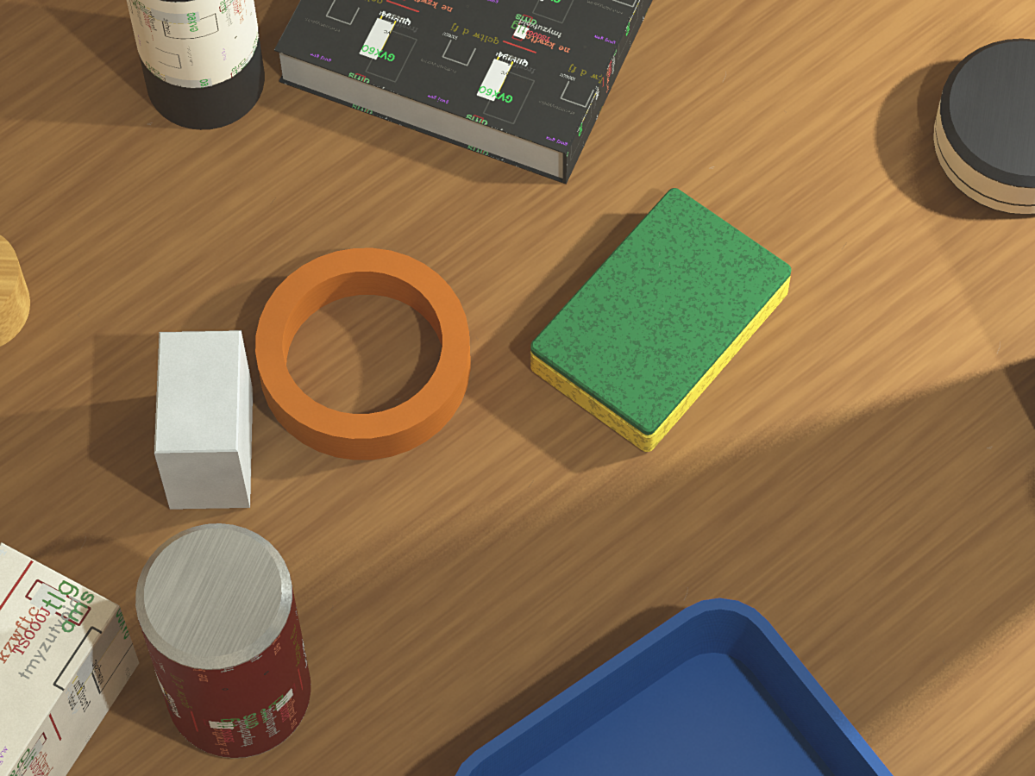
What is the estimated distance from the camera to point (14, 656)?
50.46 inches

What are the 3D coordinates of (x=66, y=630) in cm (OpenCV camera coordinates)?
(-19.6, 10.6, 128.7)

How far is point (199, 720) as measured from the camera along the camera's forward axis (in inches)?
50.89

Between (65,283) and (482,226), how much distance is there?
0.206 m

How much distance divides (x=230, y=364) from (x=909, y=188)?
1.165ft

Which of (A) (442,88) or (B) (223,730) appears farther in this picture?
(A) (442,88)

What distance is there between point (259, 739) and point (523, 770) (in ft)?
0.392

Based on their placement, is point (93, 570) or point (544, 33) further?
point (544, 33)

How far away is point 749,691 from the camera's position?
1.346 m

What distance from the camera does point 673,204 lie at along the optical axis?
143.1cm

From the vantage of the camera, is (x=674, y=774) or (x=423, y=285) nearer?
(x=674, y=774)

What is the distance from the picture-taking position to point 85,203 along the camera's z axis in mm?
1463

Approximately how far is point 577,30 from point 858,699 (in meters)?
0.365

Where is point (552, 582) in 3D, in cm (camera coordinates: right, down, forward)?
(1.6, 9.0, 137.3)

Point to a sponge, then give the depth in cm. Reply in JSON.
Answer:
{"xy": [660, 319], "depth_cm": 140.4}

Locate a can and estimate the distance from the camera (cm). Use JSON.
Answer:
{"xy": [225, 639], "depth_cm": 123.1}

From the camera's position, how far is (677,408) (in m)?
1.392

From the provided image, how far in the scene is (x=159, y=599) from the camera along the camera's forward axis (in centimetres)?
123.9

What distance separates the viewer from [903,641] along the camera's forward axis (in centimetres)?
135.9
